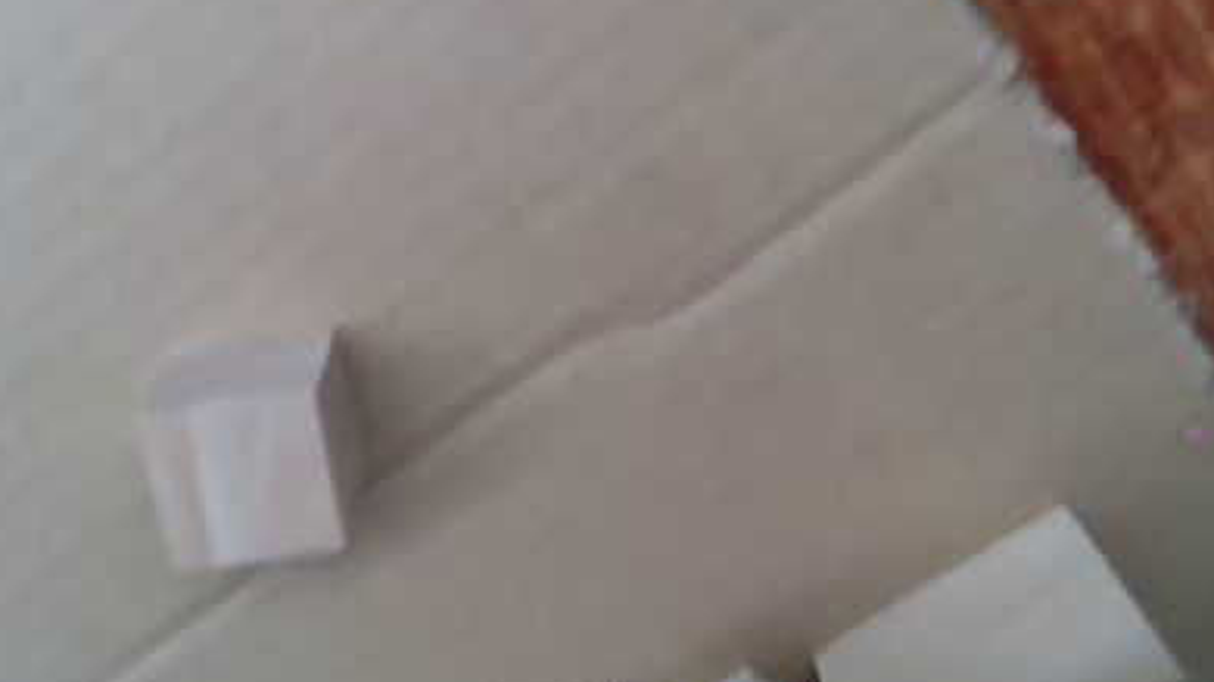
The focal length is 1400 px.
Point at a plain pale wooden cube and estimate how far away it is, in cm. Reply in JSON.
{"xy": [244, 418], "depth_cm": 23.4}
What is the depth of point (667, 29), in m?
0.24
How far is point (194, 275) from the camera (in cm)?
25.5
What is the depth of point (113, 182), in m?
0.25
